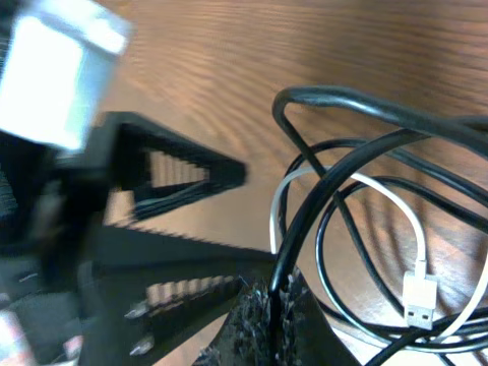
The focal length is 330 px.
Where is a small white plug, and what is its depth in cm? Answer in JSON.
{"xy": [421, 285], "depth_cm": 18.4}
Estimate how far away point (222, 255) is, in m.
0.126
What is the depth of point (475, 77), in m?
0.179
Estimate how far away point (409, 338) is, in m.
0.176
